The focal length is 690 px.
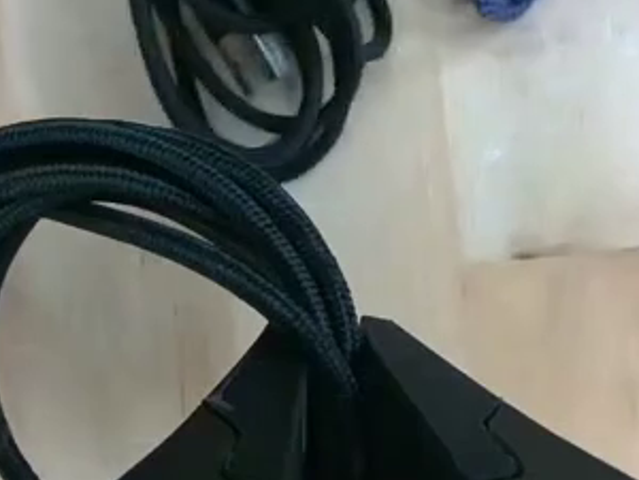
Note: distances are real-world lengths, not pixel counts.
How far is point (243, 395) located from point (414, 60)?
9.0cm

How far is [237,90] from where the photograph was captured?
139mm

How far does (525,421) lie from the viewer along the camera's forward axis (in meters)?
0.073

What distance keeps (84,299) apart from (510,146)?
0.303ft

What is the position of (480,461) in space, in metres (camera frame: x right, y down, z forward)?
(0.015, 0.020, 0.064)

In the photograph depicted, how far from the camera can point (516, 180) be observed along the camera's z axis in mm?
142

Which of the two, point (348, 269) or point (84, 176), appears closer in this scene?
point (84, 176)

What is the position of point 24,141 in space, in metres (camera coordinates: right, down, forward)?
(-0.044, -0.014, 0.099)

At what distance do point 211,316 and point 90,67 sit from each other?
58 millimetres

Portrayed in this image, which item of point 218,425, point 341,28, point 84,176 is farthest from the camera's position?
point 341,28

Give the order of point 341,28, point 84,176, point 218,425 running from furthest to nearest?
point 341,28, point 84,176, point 218,425

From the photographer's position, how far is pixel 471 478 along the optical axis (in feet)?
0.204

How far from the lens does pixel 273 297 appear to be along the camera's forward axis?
9.6 centimetres

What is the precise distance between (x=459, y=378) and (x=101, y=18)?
10.8 cm

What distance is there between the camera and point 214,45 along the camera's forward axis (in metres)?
0.139

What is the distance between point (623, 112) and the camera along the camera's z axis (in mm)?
142

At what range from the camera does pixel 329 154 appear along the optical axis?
0.465ft

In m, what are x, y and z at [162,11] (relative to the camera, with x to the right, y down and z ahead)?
(-0.032, -0.046, 0.137)

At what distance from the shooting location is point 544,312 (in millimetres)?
140

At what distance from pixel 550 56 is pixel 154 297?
9.4 cm

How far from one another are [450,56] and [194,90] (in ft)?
0.172

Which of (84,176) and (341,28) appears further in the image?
(341,28)

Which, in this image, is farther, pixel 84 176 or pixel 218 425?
pixel 84 176
